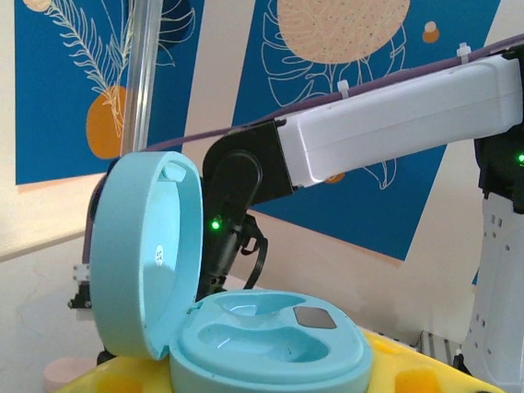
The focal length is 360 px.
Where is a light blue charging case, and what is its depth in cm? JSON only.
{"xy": [270, 366], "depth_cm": 5.9}
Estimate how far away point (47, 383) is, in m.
0.400
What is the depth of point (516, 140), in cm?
28.4
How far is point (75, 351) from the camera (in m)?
0.470
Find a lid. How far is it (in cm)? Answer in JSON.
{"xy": [153, 265], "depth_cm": 8.5}
